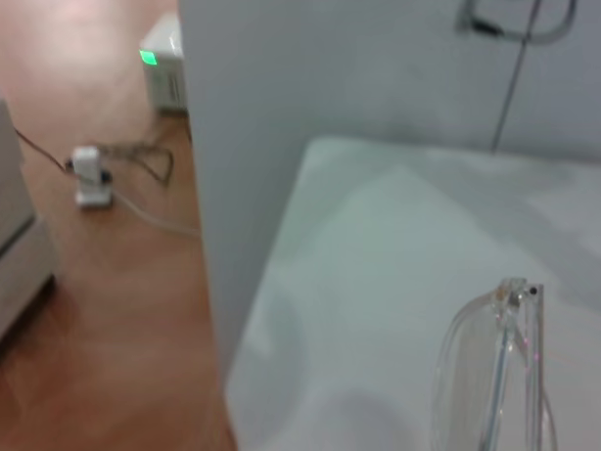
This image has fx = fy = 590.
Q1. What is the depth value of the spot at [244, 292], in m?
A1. 0.99 metres

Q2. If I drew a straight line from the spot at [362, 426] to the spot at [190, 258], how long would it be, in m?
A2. 1.64 metres

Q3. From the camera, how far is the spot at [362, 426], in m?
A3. 0.42 metres

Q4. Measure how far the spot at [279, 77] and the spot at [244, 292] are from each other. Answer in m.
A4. 0.40 metres

